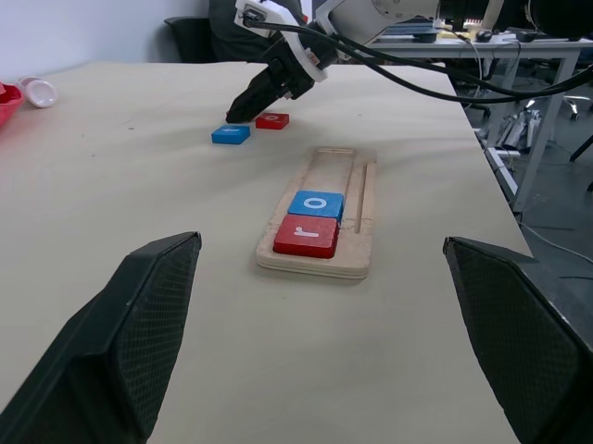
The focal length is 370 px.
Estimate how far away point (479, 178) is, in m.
0.280
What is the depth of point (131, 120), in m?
0.425
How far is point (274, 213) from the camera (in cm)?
22.7
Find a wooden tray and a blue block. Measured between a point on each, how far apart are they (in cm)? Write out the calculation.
Wooden tray: pixel (334, 170), depth ≈ 28.2 cm
Blue block: pixel (318, 203), depth ≈ 22.6 cm
Gap across the image ≈ 3.3 cm
Depth gap = 28.2 - 22.6 = 5.6 cm
Total distance = √(gap across the image² + depth gap²) = √(3.3² + 5.6²) = 6.5 cm
